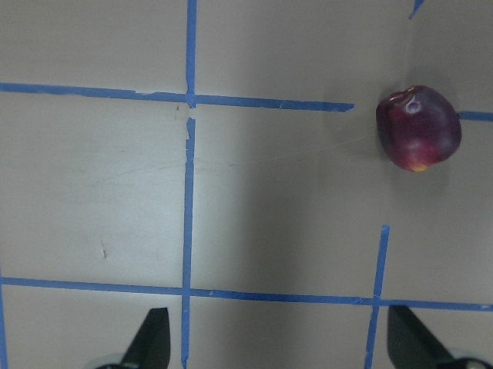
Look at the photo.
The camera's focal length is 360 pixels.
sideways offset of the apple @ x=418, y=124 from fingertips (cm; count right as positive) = +15.3
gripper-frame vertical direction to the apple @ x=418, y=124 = up
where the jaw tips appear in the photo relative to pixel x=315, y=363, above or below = above
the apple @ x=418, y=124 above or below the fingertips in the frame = above
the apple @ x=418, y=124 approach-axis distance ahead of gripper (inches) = 8.0
